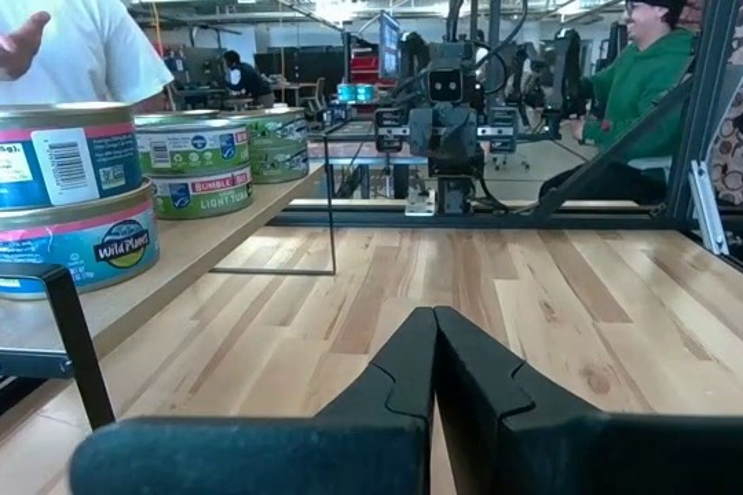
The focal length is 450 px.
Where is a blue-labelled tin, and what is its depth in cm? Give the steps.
Location: (43, 156)
Endpoints: (44, 106), (48, 206)
Size in the image = √((48 − 44)² + (206 − 106)²) = 100 px
Real size ≈ 4.2 cm
Distance = focal length × real size ÷ size in the image = 450 × 4.2 ÷ 100 = 18.9 cm
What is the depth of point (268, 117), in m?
0.413
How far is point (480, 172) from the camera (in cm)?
71.5
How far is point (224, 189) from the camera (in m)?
0.333
